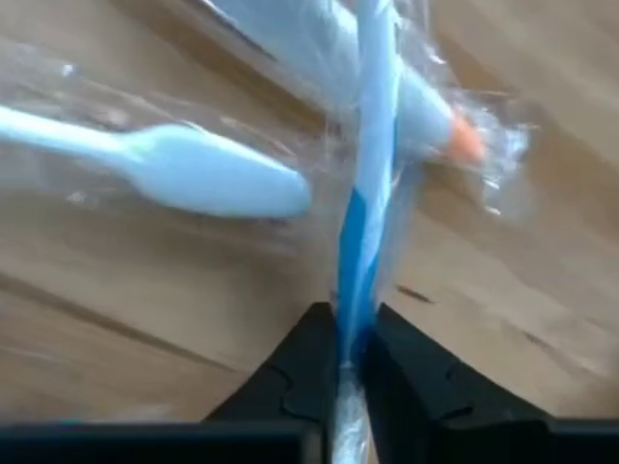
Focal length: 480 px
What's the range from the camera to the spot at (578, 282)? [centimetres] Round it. The spot at (578, 282) lies at roughly 13 centimetres from the camera.
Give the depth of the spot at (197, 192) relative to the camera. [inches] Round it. Measured from the camera, the spot at (197, 192) is 4 inches away.
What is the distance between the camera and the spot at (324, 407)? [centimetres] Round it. The range from the camera to the spot at (324, 407) is 6 centimetres.
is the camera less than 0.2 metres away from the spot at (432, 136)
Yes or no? yes
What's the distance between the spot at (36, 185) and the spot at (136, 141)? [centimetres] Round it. Going straight from the spot at (36, 185) to the spot at (136, 141) covers 2 centimetres.
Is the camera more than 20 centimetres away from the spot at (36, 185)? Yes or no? no
